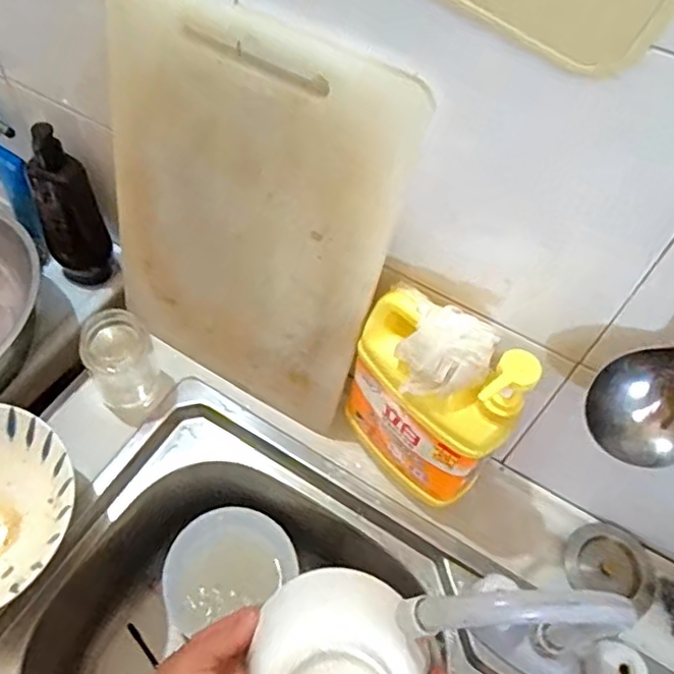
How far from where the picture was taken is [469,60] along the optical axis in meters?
0.479

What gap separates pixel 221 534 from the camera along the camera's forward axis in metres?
0.730

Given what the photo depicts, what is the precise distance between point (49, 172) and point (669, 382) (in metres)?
0.626

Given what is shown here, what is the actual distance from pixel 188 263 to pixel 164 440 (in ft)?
0.645

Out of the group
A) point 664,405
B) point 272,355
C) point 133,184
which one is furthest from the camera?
point 272,355

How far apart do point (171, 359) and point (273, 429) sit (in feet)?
0.467

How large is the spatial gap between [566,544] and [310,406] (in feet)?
0.939

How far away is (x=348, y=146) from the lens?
1.460ft

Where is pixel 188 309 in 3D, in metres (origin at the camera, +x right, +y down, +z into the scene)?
(-0.164, -0.031, 0.682)

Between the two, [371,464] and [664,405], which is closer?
[664,405]

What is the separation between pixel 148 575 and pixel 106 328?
0.304m

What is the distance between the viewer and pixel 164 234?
2.036 feet

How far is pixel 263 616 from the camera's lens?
459mm

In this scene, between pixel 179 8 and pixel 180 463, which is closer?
pixel 179 8

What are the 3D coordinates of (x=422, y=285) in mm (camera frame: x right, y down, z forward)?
(71, -44, 532)

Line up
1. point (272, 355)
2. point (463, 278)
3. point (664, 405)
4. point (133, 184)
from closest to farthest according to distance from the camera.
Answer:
point (664, 405) < point (463, 278) < point (133, 184) < point (272, 355)

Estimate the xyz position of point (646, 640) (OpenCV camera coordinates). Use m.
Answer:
(0.284, 0.280, 0.603)

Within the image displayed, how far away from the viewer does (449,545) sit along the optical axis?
0.628 m

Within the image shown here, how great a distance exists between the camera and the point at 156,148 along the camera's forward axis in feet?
1.778

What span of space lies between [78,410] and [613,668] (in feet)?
1.804

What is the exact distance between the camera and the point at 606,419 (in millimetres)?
467

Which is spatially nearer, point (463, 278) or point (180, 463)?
point (463, 278)

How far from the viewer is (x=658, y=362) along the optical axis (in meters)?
0.448
